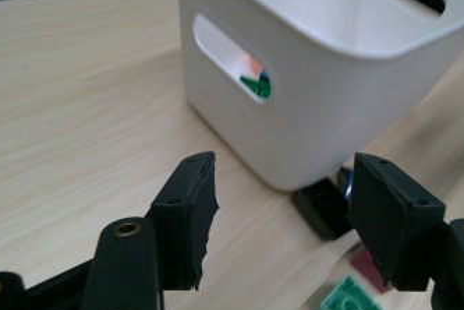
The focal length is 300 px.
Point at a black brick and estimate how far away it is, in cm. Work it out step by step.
Position in the image: (321, 207)
Endpoints: (308, 186), (342, 235)
Size in pixels = sqrt((342 - 308)**2 + (235 - 186)**2) = 60 px
Actual size ~ 4.6 cm
Depth = focal length * actual size / size in pixels = 300 * 4.6 / 60 = 23.0 cm
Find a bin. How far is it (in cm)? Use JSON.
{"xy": [326, 84], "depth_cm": 15.9}
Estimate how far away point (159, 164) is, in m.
0.262
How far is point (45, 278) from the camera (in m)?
0.195
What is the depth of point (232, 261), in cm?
22.3
